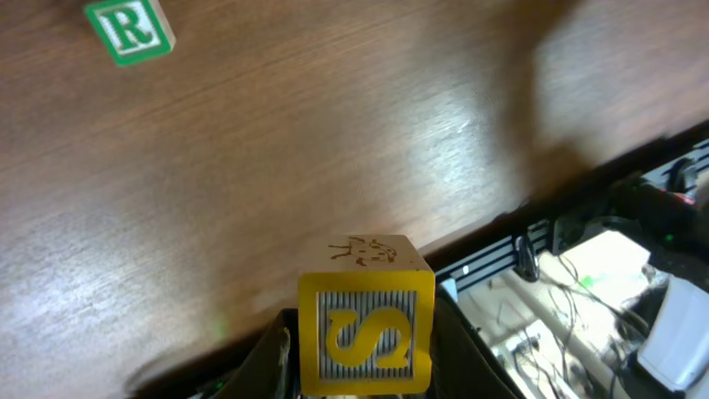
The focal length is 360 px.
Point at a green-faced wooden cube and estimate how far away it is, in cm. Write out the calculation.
Position in the image: (129, 21)
Edge pixels: (101, 38), (164, 17)
Apparent size = √((164 - 101)² + (38 - 17)²) = 66 px
Real size ≈ 3.3 cm
Distance = focal length · real size / apparent size = 360 · 3.3 / 66 = 18.0 cm
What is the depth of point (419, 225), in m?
0.372
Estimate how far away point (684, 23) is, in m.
0.343
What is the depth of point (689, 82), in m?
0.391
